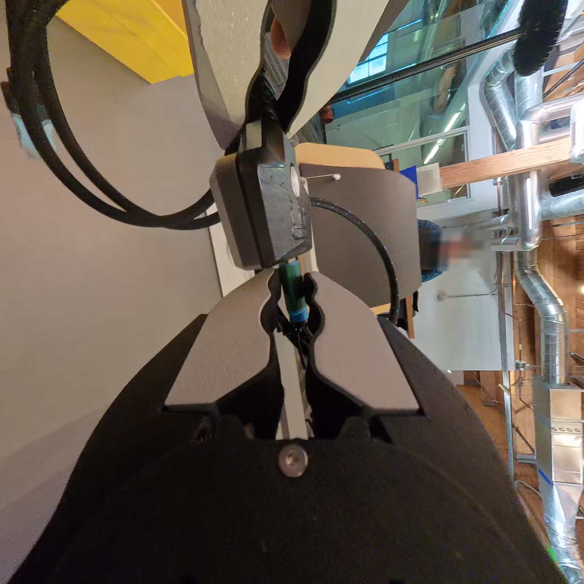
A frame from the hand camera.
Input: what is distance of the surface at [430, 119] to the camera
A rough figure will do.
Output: 463 centimeters.
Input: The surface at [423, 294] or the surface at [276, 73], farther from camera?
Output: The surface at [423, 294].
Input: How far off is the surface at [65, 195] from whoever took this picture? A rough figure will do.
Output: 24 centimeters.
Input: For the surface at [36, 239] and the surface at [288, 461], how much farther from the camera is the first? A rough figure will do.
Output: 16 centimeters.
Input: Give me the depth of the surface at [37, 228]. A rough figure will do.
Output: 21 centimeters.
